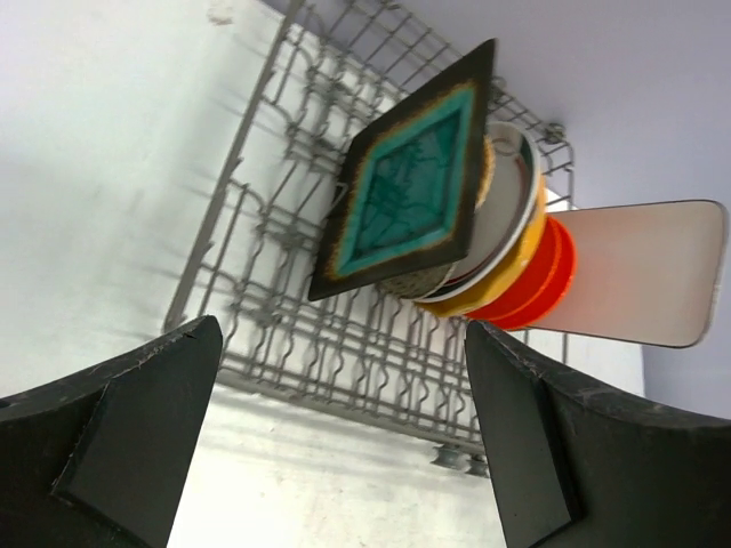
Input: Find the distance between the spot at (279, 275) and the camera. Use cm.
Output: 44.1 centimeters
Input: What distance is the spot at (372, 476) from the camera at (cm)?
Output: 46.0 centimeters
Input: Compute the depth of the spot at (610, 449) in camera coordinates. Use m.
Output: 0.064 meters
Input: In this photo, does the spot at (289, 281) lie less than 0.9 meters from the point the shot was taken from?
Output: yes
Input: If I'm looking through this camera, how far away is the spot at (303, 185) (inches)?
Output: 19.1 inches
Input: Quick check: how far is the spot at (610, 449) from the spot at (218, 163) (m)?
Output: 0.439 meters
